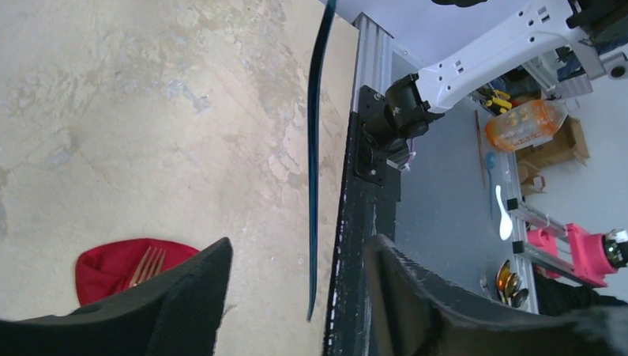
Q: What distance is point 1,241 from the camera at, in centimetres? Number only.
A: 30.5
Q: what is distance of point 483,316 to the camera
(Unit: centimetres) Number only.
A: 6.9
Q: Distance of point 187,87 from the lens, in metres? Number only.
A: 0.459
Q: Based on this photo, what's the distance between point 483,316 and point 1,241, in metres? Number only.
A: 0.394
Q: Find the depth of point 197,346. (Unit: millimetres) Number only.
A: 106
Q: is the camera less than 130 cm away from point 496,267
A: yes
